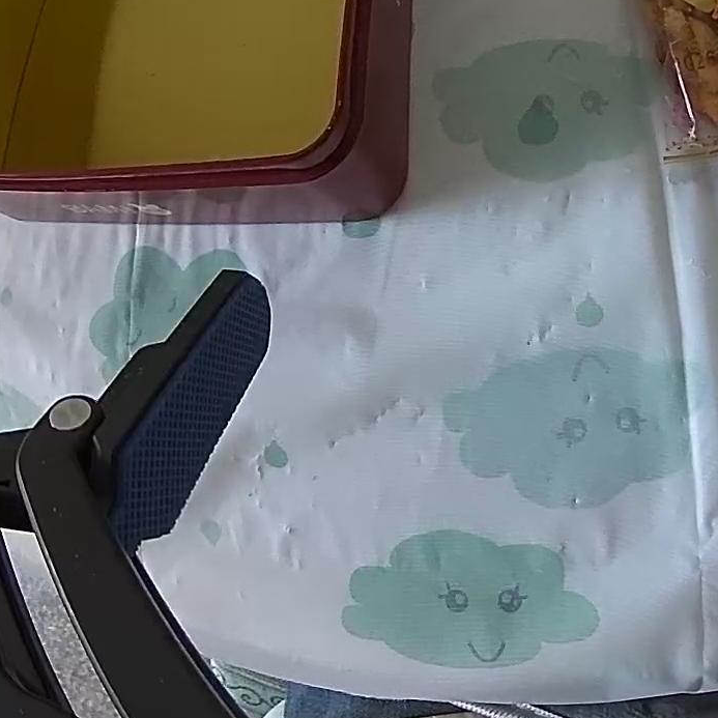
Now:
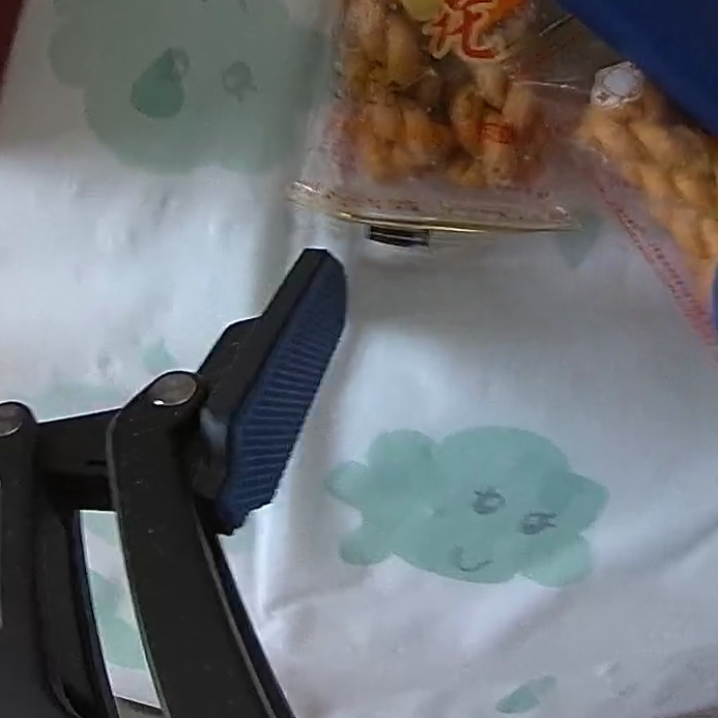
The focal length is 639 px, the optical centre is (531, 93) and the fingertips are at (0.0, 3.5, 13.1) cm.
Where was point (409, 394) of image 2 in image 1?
out of view
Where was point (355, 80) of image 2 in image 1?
[685, 60]
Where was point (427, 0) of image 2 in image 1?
out of view
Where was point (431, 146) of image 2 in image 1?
out of view
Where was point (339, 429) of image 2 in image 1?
out of view
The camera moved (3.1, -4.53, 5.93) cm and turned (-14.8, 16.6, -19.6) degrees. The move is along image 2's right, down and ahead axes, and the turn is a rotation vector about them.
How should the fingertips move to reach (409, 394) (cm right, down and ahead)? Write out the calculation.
Same point in image 1: out of view, so can't triangulate
Estimated depth ≈ 12.2 cm
Right of the camera ≈ -2.6 cm
Down from the camera ≈ 6.3 cm
From the fingertips = (right, down, depth) - fingertips = (-2.6, 6.3, 12.2) - (0.0, 3.5, 13.1) = (-2.6, 2.8, -0.9) cm
Between the fingers? no
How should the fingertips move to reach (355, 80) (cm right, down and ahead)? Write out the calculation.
Same point in image 1: (685, 60)
Lens distortion: small
Corrected for the turn = (685, 60) rotated by (14.8, -16.6, 19.6) degrees = (533, -82)
Disparity in x = 533 - 355 = 178 px
Pixels from centre = 533 - 531 = 2 px
Depth = (focal length * move right - pixels from centre * move ahead) / disparity = (639 * 3.1 - 2 * 5.93) / 178 = (1980.9 - 11.86) / 178 = 1969.04 / 178 = 11.1 cm
Right of the camera = (x - centre x) * depth / focal length = (355 - 531) * 11.1 / 639 = -3.1 cm
Down from the camera = (y - centre y) * depth / focal length = (80 - 93) * 11.1 / 639 = -0.2 cm
From the fingertips = (right, down, depth) - fingertips = (-3.1, -0.2, 11.1) - (0.0, 3.5, 13.1) = (-3.1, -3.7, -2.0) cm
Between the fingers? no
